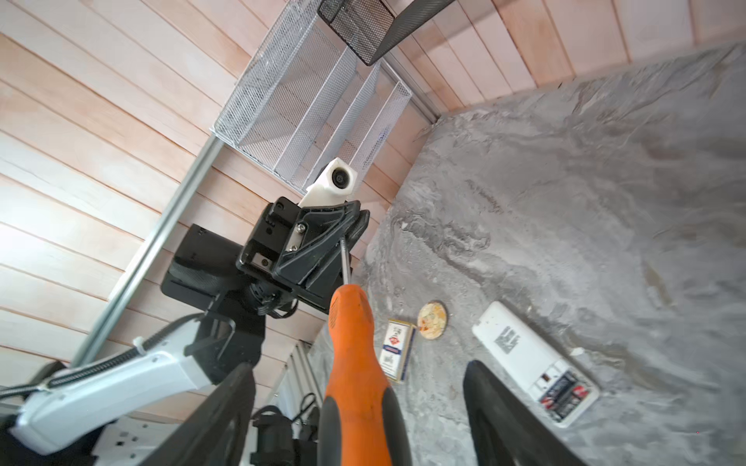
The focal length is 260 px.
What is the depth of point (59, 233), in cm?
50.8
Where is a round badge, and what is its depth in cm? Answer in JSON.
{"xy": [433, 317], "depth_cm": 42.5}
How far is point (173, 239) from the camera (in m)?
0.586
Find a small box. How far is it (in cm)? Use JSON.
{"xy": [400, 332], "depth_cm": 45.0}
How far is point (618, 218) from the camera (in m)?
0.300
